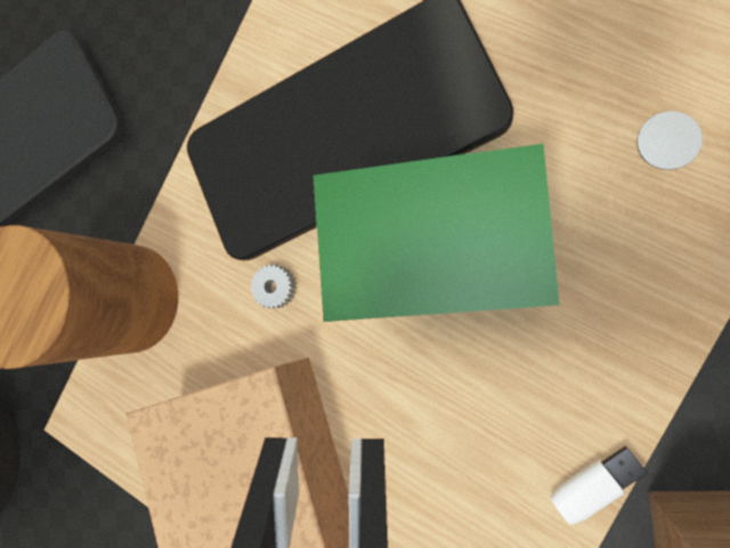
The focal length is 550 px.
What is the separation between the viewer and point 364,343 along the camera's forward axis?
25.9 centimetres

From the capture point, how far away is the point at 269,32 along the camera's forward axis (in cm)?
28.0

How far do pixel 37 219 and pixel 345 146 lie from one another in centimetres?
18.4

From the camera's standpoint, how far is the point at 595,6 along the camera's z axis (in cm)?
24.2

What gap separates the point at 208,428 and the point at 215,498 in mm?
28

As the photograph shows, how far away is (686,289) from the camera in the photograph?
22.7 cm

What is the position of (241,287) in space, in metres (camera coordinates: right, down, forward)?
(-0.062, 0.007, 0.276)

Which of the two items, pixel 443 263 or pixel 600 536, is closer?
pixel 443 263

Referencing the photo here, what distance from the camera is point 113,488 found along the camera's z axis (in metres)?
0.288

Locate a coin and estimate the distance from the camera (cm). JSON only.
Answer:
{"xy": [670, 140], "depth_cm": 22.9}

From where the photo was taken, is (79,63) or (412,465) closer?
(412,465)

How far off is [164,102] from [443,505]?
24.4cm

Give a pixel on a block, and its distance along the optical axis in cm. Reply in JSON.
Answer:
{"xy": [437, 236], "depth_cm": 18.6}

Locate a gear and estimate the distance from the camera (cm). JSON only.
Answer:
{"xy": [266, 283], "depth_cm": 26.6}

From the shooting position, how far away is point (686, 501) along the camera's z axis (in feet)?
0.692

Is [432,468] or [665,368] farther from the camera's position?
[432,468]

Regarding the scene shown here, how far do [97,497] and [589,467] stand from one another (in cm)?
24.3

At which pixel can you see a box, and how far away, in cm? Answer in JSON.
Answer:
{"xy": [221, 454], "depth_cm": 22.7}

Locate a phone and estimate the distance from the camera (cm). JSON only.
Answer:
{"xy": [348, 122], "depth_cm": 25.8}

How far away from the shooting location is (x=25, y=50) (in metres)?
0.318

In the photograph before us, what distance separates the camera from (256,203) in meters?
0.267

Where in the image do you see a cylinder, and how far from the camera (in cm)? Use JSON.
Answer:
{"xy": [79, 297], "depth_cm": 21.8}

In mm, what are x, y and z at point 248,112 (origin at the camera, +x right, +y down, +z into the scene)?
(-57, -79, 271)
